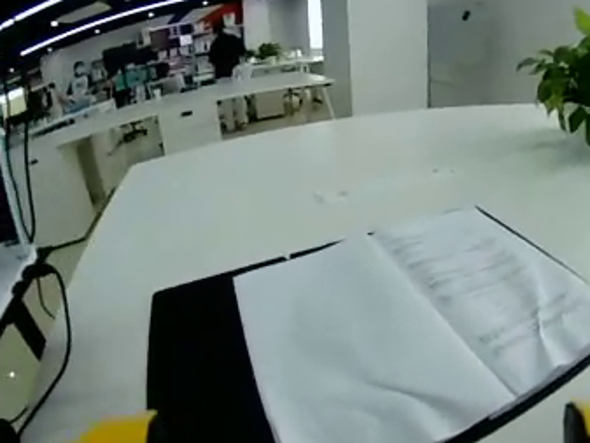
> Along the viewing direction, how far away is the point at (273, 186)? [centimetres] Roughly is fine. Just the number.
72
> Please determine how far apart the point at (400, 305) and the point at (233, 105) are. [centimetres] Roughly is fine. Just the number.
470
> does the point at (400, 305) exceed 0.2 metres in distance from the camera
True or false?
true
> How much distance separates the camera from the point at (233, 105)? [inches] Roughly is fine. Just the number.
184
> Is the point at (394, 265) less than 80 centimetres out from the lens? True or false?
true
